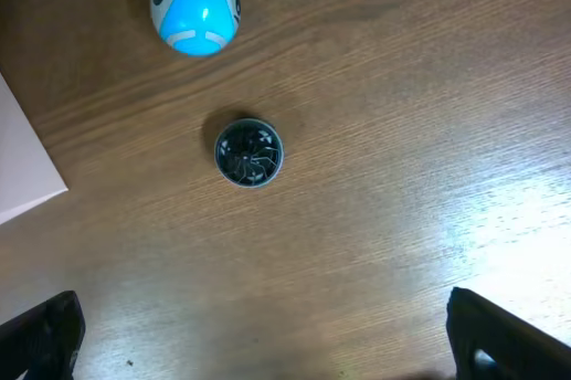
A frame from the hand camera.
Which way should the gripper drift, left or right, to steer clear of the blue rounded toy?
Right
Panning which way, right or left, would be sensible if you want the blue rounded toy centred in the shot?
Left
